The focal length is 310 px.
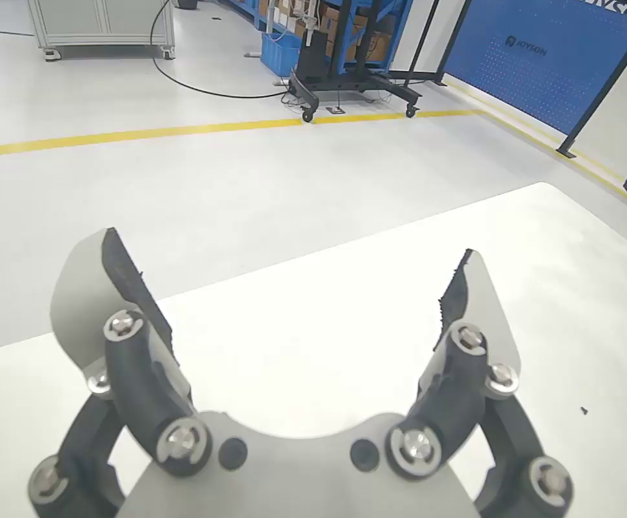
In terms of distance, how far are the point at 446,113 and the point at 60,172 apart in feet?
9.46

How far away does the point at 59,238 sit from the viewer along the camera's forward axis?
3.383ft

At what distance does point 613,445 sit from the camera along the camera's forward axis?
0.30 meters

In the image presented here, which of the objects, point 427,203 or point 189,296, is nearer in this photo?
point 189,296

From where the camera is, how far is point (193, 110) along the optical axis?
1.87m

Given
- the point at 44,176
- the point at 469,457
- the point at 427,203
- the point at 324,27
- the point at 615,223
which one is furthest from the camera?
the point at 324,27

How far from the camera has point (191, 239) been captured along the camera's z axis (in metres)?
1.16

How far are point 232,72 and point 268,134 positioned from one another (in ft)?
3.71

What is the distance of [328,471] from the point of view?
56mm

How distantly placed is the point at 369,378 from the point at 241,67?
2.99m

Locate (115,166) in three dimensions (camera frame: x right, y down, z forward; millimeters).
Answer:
(-918, -427, 1352)

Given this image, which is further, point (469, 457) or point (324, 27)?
point (324, 27)

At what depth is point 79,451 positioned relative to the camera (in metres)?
0.07

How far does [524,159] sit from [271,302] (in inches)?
107.67

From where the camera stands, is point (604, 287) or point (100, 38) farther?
point (100, 38)

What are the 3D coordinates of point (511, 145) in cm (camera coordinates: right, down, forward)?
(163.0, -92.8, 248.0)

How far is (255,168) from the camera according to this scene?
61.07 inches

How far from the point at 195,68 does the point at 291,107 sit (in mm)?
967

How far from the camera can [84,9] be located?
1923mm

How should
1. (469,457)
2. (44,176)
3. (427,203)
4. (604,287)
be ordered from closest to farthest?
(469,457)
(604,287)
(44,176)
(427,203)

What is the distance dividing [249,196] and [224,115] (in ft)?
2.81

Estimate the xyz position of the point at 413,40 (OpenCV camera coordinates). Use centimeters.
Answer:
(96.9, -210.3, 280.9)

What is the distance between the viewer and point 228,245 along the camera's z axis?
116.9 cm
